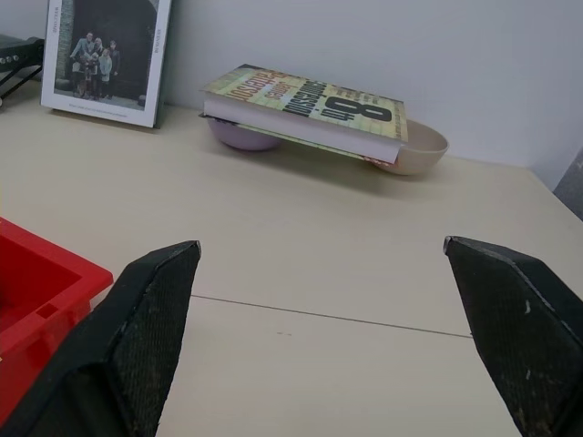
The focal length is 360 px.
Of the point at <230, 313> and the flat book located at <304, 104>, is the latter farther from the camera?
Yes
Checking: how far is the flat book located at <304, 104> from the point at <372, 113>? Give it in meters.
0.096 m
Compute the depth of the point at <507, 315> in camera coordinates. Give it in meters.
0.075 m
